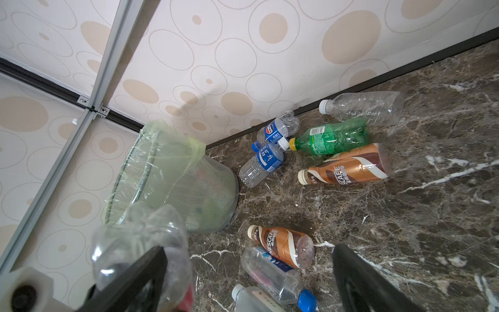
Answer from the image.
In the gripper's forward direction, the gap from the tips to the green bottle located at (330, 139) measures ten inches.
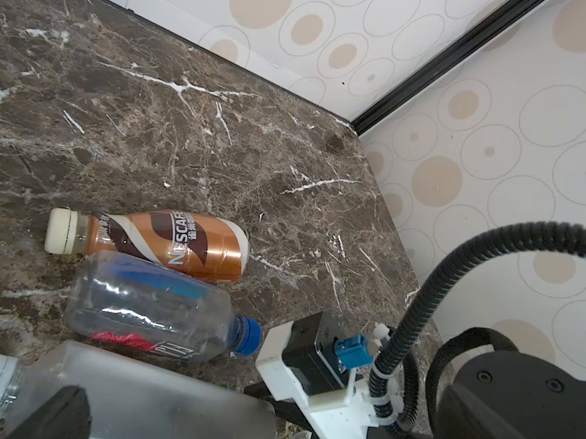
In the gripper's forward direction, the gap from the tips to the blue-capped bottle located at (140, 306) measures five inches.
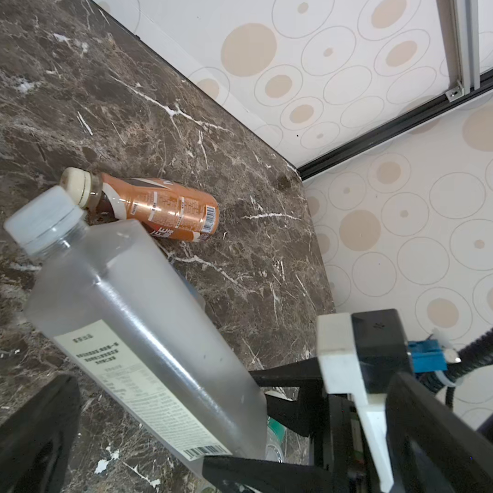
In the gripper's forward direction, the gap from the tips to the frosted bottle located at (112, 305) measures two inches.
